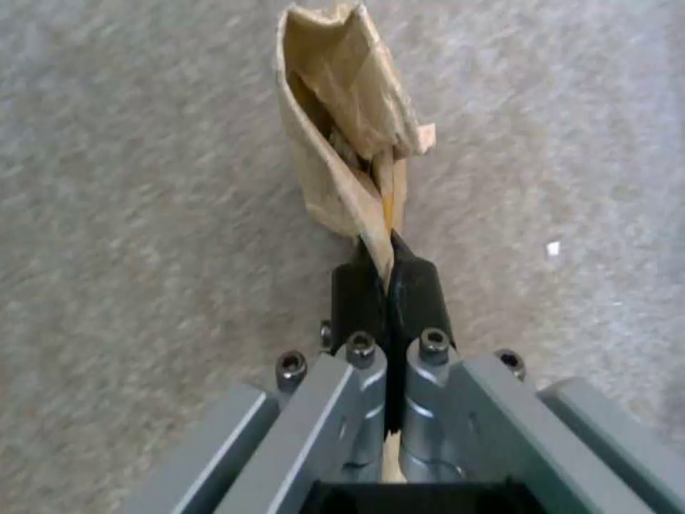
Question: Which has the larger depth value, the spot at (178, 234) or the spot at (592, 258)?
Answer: the spot at (592, 258)

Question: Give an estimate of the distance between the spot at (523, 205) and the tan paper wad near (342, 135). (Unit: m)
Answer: 0.117 m

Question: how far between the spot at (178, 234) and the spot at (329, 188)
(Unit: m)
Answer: 0.055 m

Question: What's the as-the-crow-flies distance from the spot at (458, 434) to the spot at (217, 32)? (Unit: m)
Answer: 0.126 m

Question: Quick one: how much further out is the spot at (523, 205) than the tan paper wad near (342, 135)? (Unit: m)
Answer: 0.064 m

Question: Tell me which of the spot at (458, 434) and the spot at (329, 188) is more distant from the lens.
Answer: the spot at (329, 188)

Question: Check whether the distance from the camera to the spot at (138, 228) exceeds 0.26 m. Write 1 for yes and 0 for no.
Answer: 0

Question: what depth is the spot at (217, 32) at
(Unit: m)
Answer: 0.126 m

